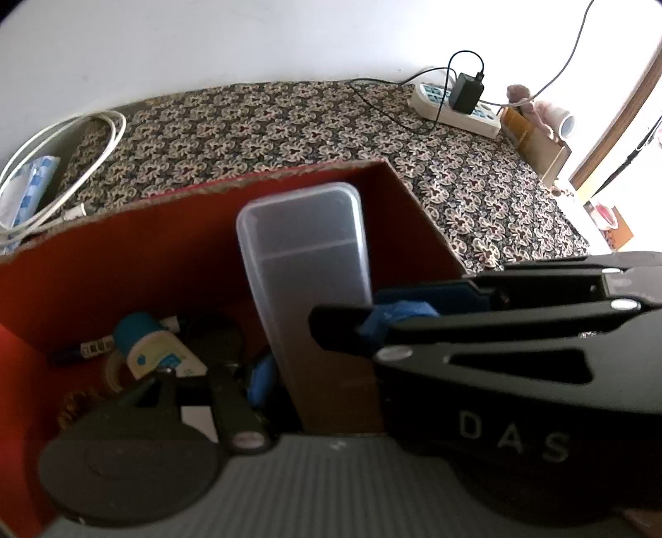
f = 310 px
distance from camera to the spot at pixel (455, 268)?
Roughly 14.4 centimeters

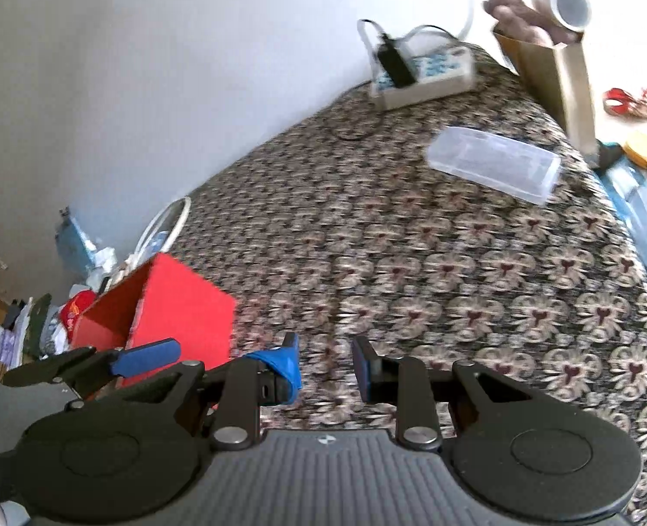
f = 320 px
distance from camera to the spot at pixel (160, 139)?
Roughly 66.7 centimeters

